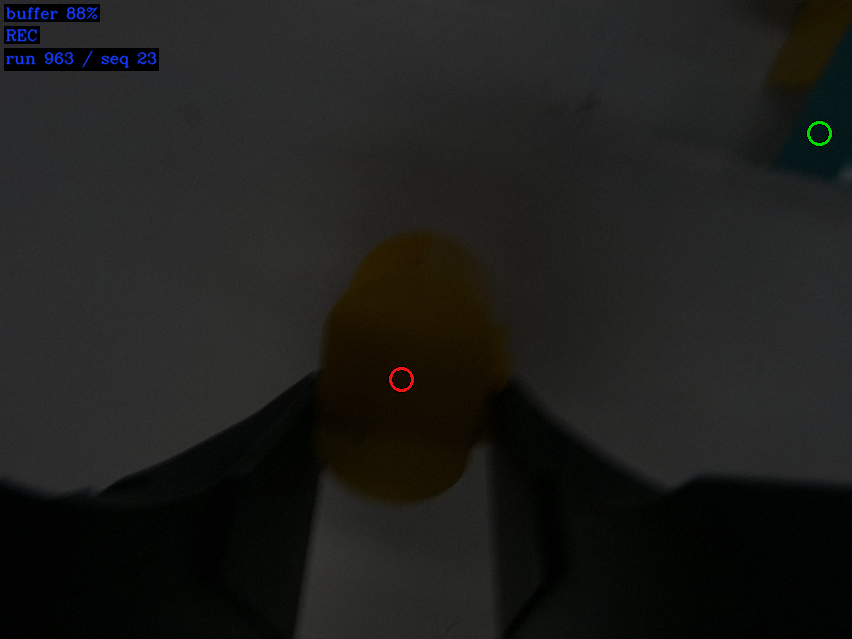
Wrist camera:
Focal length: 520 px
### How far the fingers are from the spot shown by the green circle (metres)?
0.108

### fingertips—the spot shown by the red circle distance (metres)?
0.033

